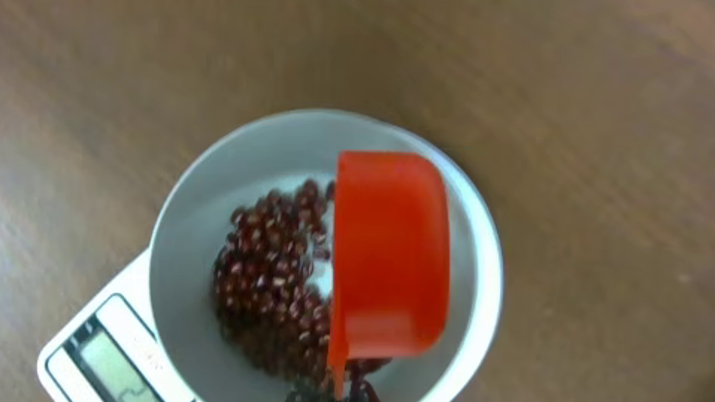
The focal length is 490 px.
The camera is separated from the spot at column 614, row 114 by 0.28 m.
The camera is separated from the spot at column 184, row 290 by 0.19 m.
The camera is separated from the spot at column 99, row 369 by 0.23 m.
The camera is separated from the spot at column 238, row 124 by 0.28 m.
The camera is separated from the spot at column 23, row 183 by 0.27 m.
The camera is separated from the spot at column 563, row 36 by 0.29 m.
